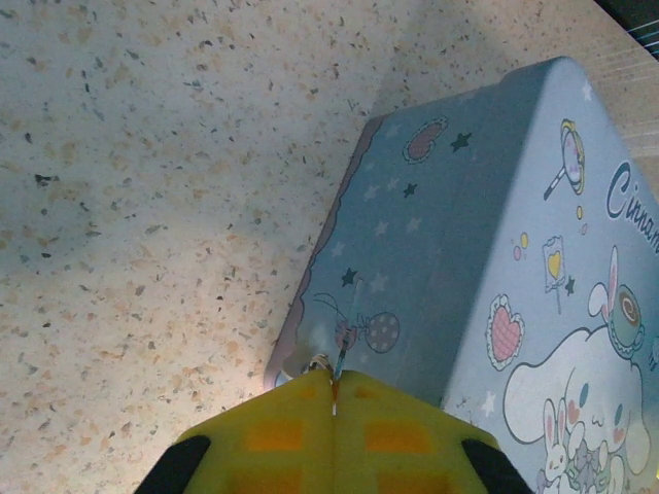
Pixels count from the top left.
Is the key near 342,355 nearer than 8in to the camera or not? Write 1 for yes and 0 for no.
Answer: 1
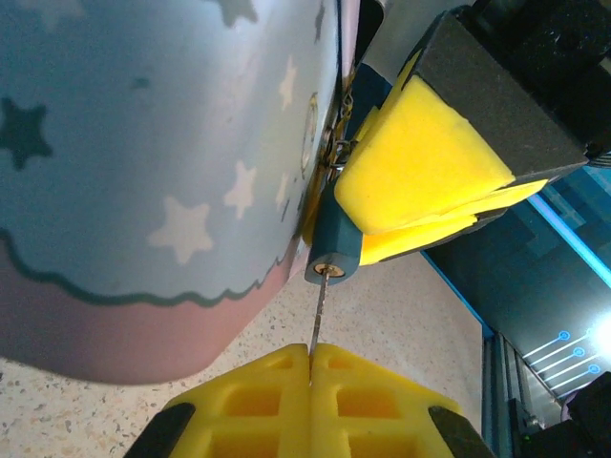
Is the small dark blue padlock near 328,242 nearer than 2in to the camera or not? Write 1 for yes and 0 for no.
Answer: 0
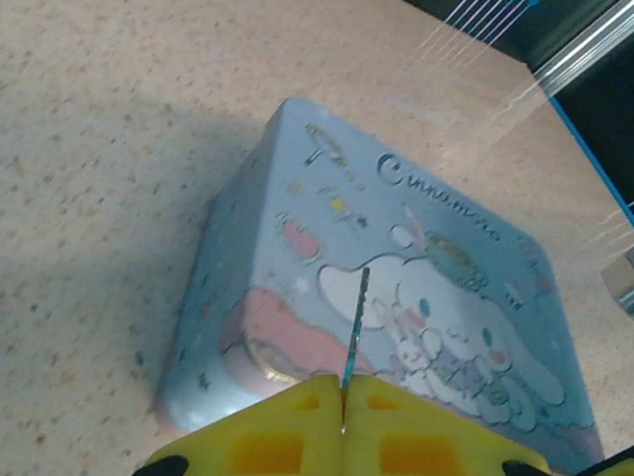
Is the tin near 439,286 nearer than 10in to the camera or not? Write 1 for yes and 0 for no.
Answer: 1
